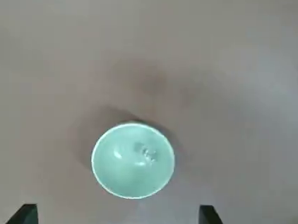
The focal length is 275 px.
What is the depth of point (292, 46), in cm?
40.6
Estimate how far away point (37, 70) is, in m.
0.418
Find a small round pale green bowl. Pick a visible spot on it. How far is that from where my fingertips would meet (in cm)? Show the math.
Where the fingertips would meet: pixel (120, 209), depth: about 15.6 cm
Small round pale green bowl: pixel (133, 160), depth: about 44.5 cm
Forward = object depth - fingertip depth = 44.5 - 15.6 = 28.9 cm
Right of the fingertips: about 0.7 cm
Down from the fingertips: about 1.5 cm
Total distance = sqrt(forward^2 + right^2 + down^2) = sqrt(28.9^2 + 0.7^2 + 1.5^2) = 28.9 cm
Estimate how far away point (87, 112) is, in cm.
43.6
